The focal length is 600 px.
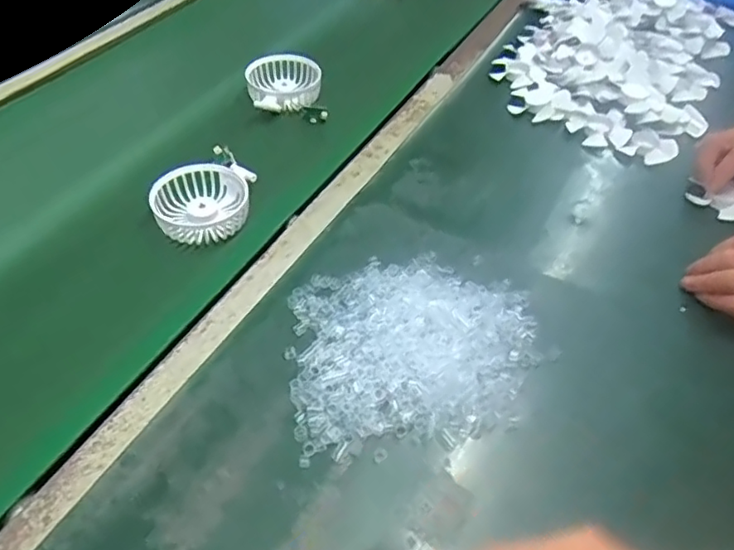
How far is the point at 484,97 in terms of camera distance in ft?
2.443

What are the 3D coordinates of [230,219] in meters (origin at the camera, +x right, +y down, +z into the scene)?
(-0.126, -0.051, 0.561)

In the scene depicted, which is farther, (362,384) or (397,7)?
(397,7)

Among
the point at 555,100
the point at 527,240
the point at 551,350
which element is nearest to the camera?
the point at 551,350

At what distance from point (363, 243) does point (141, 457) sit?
0.257m

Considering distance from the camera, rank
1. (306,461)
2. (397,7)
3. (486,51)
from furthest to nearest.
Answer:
(397,7) → (486,51) → (306,461)

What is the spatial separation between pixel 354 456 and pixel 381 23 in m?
0.730

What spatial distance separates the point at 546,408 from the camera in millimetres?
454

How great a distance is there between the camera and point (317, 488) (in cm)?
39.7

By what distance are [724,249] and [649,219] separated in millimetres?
105

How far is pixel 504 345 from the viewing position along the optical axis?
18.58 inches

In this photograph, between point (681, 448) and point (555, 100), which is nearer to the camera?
point (681, 448)

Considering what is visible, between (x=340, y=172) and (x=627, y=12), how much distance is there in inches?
21.61

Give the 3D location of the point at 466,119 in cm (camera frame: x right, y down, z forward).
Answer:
(11.5, -18.0, 70.0)

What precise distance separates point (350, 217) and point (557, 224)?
0.205m

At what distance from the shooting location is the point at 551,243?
1.885 ft

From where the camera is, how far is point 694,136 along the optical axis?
701 mm

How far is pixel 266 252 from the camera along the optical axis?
0.548 m

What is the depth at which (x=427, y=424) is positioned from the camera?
42.7 cm

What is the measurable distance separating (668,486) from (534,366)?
12.1 centimetres

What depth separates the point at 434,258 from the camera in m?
0.542

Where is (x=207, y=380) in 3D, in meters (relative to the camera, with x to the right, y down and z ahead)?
(-0.118, 0.078, 0.449)

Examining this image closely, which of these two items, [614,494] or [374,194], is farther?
[374,194]
